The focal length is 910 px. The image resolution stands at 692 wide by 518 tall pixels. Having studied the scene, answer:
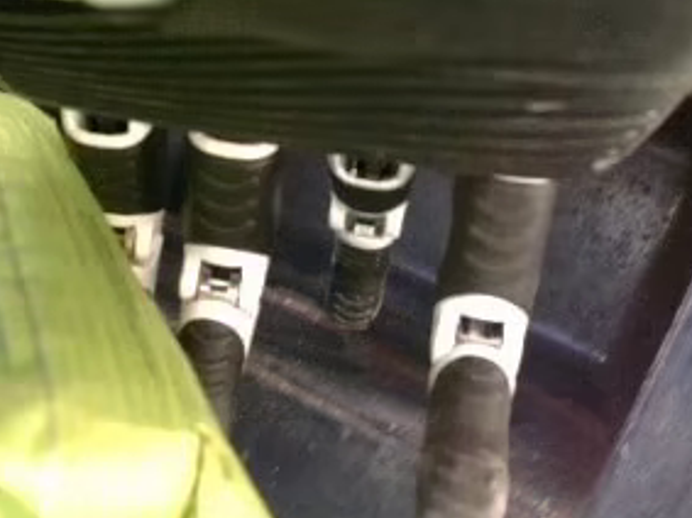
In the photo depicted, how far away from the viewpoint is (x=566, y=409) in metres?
0.465

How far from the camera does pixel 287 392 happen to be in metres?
0.233

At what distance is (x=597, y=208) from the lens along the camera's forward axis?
486 mm

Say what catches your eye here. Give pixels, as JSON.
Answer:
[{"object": "packet", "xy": [3, 458]}]

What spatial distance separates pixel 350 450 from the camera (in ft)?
0.738

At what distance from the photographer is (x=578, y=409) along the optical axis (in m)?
0.471

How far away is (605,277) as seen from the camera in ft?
1.579

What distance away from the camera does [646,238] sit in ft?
1.557

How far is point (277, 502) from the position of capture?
0.231m
